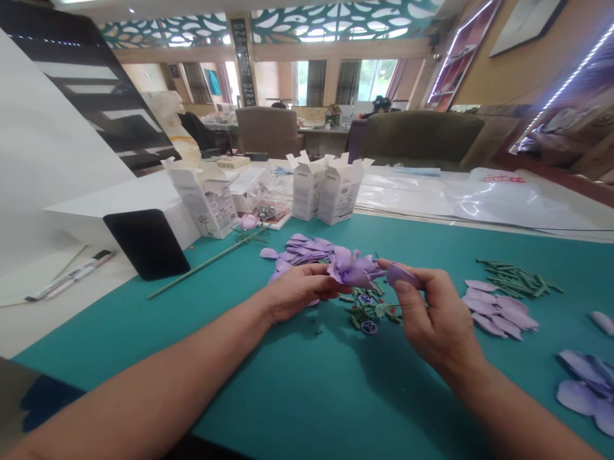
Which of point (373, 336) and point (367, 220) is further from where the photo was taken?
point (367, 220)

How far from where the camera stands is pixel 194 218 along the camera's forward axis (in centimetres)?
46.2

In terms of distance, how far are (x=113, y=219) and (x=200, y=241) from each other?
0.186 meters

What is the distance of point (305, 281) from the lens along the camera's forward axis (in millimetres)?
251

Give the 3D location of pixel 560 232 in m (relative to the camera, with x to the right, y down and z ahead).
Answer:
(0.726, 0.011, 0.583)

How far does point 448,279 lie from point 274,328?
246mm

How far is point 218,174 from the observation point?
43.9 centimetres

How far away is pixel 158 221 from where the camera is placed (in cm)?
34.4

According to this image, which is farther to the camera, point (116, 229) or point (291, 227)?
point (291, 227)

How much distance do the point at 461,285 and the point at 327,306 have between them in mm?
268

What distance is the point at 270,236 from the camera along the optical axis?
0.508 meters

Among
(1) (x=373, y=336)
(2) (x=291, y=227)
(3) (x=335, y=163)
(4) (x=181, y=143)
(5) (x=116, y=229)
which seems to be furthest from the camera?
(4) (x=181, y=143)

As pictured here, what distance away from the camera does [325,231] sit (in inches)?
22.24

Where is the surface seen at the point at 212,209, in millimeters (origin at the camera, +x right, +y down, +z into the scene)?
(-204, -59, 432)

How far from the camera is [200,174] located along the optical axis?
17.46 inches

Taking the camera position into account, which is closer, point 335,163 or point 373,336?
point 373,336

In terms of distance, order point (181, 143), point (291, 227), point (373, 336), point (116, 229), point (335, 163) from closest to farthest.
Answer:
point (373, 336), point (116, 229), point (335, 163), point (291, 227), point (181, 143)

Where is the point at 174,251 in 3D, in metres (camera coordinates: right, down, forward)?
(-0.246, 0.054, 0.371)

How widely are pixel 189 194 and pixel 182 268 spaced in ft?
0.641

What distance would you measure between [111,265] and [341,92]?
6753 mm

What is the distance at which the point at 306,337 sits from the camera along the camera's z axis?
28.6cm

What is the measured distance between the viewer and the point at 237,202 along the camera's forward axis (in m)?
0.538

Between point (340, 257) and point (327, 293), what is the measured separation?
7.9 cm
